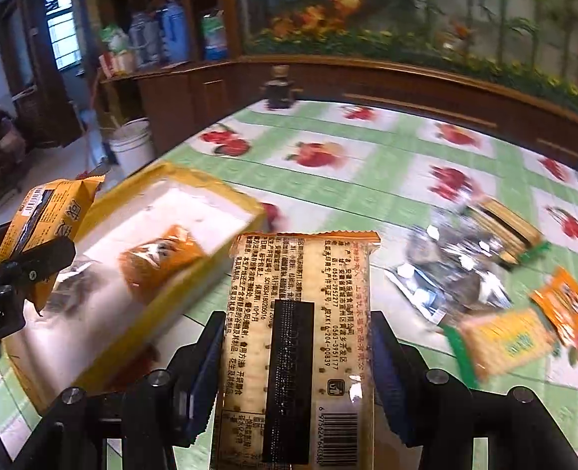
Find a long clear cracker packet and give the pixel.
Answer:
(302, 285)

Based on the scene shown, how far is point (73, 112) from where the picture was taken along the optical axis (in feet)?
9.320

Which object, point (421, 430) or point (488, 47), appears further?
point (488, 47)

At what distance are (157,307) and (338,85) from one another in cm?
125.1

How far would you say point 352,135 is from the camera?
0.507 metres

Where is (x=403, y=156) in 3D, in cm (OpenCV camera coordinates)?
(17.7, -12.1, 44.3)

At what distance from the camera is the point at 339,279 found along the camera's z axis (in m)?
0.117

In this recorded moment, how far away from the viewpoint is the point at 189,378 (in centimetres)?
7.5

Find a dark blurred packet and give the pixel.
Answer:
(67, 294)

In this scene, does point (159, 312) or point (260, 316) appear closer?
point (260, 316)

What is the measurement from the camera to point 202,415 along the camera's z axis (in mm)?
73

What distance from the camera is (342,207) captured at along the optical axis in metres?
0.359

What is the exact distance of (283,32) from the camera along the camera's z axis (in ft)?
3.939

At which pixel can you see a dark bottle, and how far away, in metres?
[280,92], 0.608 metres

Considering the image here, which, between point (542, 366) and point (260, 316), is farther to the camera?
point (542, 366)

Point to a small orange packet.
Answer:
[562,300]

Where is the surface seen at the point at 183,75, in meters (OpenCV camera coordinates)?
(-0.526, -0.788, 1.319)

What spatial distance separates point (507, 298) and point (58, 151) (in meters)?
3.976

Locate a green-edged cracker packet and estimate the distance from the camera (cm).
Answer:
[508,339], 19.0 cm

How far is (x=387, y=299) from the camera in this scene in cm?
25.7

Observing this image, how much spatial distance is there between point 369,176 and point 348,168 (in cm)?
3.5

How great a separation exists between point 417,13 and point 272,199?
3.732 feet
